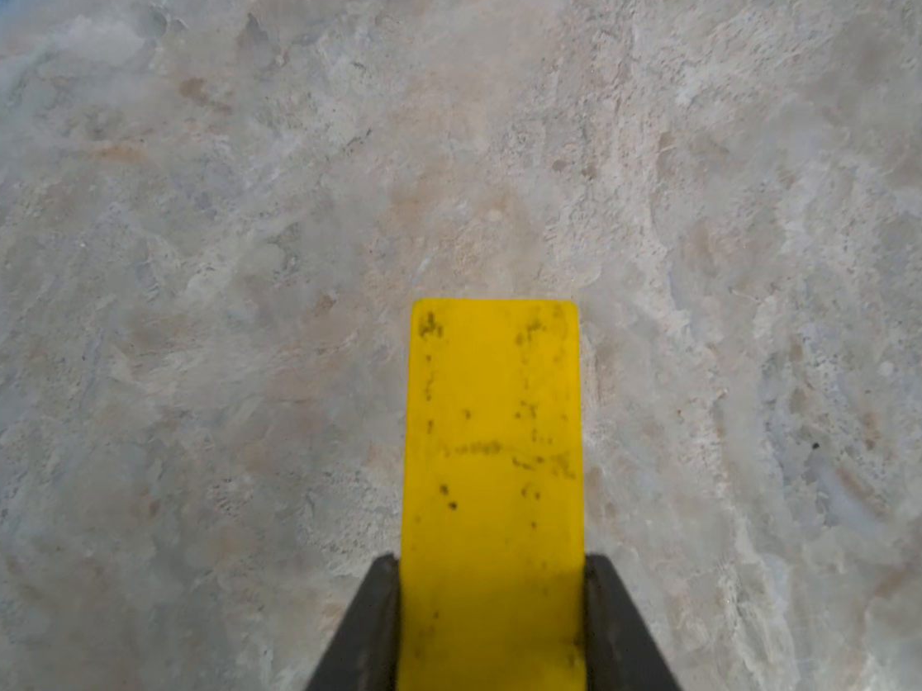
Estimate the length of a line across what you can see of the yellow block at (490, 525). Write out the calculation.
Actual size ≈ 2.9 cm
Edges: (402, 525), (582, 525)
Apparent size = 582 - 402 = 180 px
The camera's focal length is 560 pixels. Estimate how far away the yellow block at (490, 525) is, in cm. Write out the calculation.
Depth = focal length × actual size / apparent size = 560 × 2.9 / 180 = 9.0 cm
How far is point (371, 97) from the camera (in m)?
0.25
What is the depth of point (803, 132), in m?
0.23
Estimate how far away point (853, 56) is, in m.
0.24
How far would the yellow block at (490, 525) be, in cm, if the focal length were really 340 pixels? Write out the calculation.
Depth = focal length × actual size / apparent size = 340 × 2.9 / 180 = 5.5 cm
